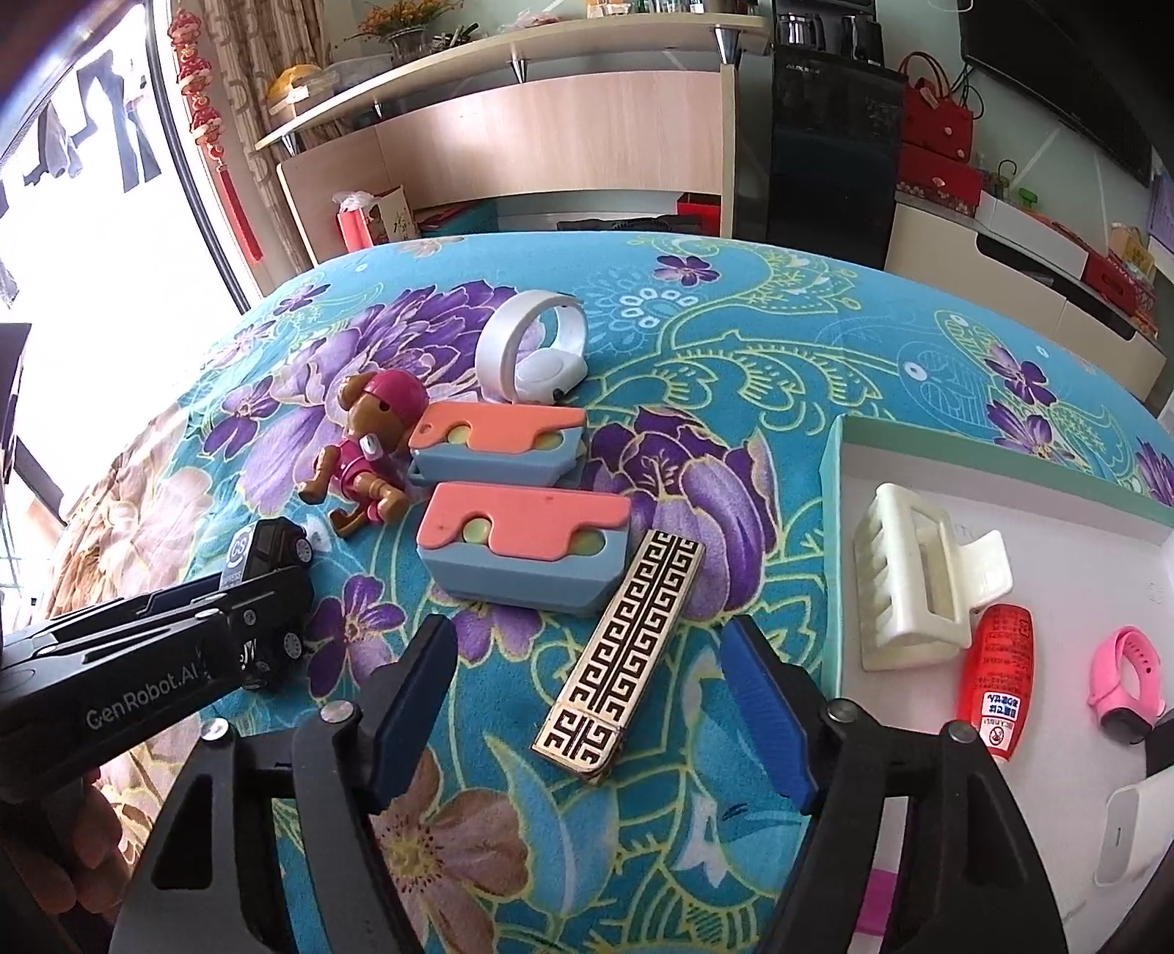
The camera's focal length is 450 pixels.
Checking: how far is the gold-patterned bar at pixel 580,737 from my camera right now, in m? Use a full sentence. Relative to the camera, the gold-patterned bar at pixel 580,737 sits at a depth of 0.106 meters.
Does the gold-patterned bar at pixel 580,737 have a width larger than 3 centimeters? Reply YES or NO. NO
